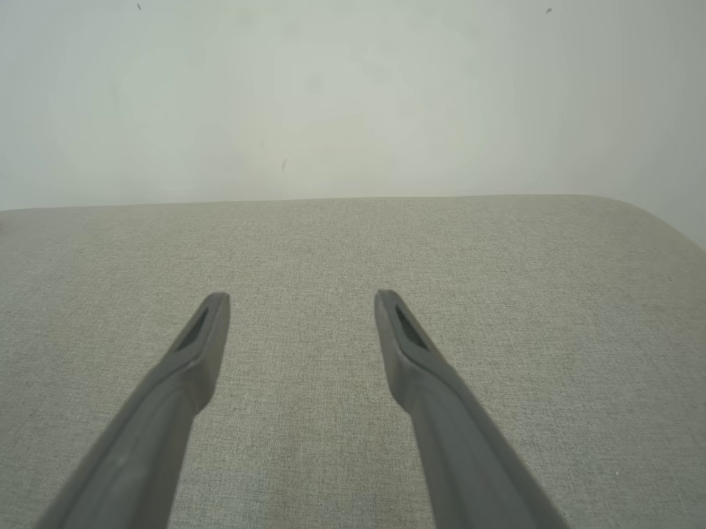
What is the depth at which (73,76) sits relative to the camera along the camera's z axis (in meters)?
0.56

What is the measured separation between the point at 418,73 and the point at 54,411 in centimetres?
60.1

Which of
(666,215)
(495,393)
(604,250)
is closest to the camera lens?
(495,393)

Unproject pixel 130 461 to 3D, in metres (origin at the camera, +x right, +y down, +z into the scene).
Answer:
(-0.039, 0.034, 0.056)

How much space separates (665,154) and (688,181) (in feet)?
0.23

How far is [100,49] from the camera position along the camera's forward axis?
543 mm

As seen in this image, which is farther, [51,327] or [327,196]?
[327,196]

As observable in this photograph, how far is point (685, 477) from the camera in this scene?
0.20 m

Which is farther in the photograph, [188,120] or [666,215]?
[666,215]

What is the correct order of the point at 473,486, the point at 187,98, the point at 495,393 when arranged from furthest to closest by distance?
1. the point at 187,98
2. the point at 495,393
3. the point at 473,486

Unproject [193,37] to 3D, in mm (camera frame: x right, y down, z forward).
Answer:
(-240, -344, 537)

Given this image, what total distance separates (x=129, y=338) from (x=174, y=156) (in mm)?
468

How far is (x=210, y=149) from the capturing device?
0.62 meters

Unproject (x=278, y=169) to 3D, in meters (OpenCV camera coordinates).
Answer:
(-0.133, -0.170, 0.643)

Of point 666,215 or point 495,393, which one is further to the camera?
point 666,215

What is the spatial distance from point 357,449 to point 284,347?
0.09 metres

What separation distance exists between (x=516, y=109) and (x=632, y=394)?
1.582ft

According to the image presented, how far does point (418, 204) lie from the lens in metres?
0.47

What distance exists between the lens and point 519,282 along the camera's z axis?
12.77 inches

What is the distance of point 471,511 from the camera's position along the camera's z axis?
57mm

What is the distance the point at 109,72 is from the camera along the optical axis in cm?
56.0

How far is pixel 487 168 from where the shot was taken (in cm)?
63.7

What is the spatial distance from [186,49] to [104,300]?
1.439ft
